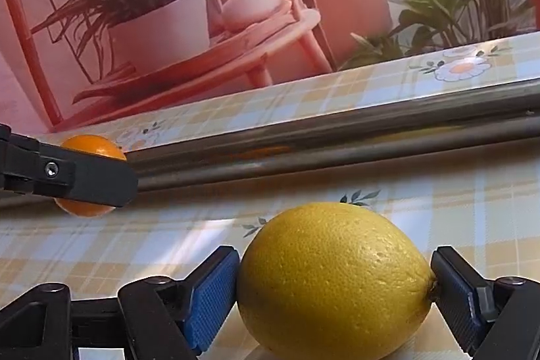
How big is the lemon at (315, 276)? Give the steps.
Actual span ≈ 5.1 cm
Endpoints: (255, 235), (407, 340)
Span in pixels = √((407 − 255)² + (340 − 235)²) = 185 px
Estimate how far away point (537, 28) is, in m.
0.859
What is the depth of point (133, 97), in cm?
66.0
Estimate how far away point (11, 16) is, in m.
0.550
